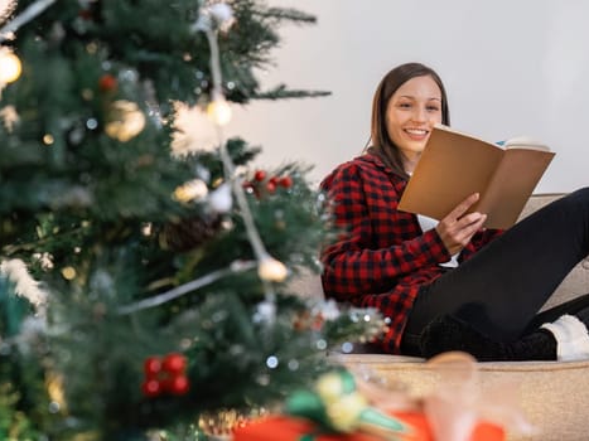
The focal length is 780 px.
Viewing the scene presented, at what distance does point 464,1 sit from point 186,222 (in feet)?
6.08

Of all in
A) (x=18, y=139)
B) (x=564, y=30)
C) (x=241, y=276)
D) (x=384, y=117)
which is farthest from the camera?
(x=564, y=30)

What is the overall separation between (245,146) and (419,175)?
0.60m

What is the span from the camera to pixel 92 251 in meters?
0.76

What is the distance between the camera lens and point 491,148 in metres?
1.36

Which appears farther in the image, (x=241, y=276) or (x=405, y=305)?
(x=405, y=305)

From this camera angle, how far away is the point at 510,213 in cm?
151

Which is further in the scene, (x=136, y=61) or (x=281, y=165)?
(x=281, y=165)

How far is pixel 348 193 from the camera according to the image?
164cm

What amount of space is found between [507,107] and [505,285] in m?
1.08

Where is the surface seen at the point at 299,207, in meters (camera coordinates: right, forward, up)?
(0.01, 0.77, 0.01)

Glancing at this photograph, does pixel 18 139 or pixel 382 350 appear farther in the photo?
pixel 382 350

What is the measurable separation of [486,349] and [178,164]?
743mm

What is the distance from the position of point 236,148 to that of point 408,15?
1655 mm

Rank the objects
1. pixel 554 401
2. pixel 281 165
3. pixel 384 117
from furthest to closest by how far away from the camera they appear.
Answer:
pixel 384 117 → pixel 554 401 → pixel 281 165

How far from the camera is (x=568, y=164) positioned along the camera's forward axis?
7.38 feet

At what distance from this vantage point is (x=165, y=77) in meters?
0.74

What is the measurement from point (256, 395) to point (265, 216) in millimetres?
176

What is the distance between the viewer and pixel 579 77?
226 centimetres

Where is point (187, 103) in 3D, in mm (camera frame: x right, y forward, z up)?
(-104, 765, 113)

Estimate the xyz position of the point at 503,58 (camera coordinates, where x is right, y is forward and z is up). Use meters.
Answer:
(0.63, 2.31, 0.48)

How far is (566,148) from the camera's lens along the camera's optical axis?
225 cm

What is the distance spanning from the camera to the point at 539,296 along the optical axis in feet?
4.52
